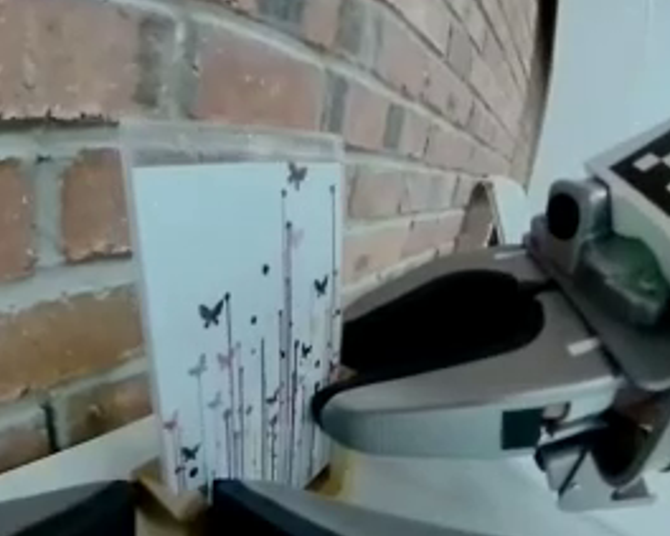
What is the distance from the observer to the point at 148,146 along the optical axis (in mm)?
77

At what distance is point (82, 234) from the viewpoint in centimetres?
13.0

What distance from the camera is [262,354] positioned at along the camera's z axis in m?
0.114

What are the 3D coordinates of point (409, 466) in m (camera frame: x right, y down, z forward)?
(0.047, 0.108, 0.211)

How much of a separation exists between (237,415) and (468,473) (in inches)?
6.81

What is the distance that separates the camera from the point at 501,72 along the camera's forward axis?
72.7 centimetres

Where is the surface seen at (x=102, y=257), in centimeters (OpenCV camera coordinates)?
(-9.6, -0.6, 14.2)

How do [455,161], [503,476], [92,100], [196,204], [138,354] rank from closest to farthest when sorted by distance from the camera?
1. [196,204]
2. [92,100]
3. [138,354]
4. [503,476]
5. [455,161]

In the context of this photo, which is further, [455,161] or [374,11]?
[455,161]

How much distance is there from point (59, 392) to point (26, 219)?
8.6 cm

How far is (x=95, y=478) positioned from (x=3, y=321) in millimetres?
82

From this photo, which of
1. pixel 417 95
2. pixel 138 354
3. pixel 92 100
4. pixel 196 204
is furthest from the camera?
pixel 417 95

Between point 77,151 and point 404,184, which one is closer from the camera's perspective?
point 77,151

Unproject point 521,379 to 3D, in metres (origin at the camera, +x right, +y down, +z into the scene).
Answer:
(0.060, 0.033, 0.123)

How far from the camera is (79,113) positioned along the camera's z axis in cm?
11.4

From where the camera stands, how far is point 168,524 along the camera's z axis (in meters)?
0.086

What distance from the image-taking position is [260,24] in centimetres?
18.1

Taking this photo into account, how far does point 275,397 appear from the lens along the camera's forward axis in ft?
0.376

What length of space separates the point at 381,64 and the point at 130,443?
1.047 feet

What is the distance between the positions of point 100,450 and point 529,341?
0.605 feet

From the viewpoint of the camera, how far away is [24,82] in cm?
9.3

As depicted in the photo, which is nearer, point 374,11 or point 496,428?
point 496,428

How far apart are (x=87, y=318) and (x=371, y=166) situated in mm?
266
